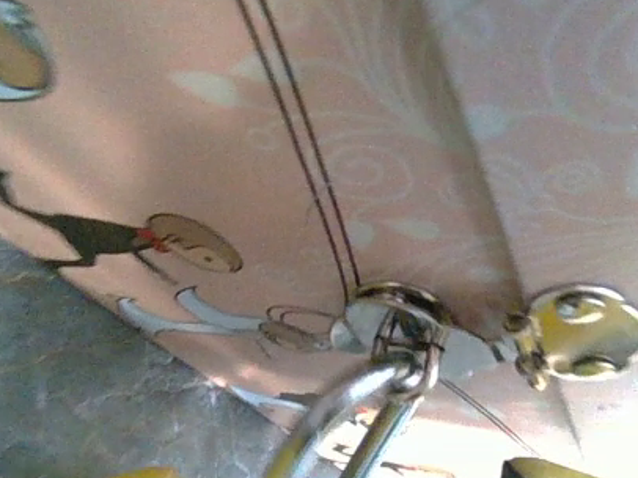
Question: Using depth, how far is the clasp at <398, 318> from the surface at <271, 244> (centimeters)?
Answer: 1.8

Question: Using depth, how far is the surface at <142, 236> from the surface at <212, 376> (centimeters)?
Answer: 5.5

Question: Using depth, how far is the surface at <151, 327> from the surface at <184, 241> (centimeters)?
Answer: 3.7

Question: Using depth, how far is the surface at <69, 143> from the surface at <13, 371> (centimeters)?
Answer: 4.2

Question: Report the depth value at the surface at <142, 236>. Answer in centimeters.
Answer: 8.0

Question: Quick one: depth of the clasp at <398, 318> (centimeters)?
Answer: 7.4

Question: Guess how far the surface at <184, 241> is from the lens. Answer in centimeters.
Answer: 7.8

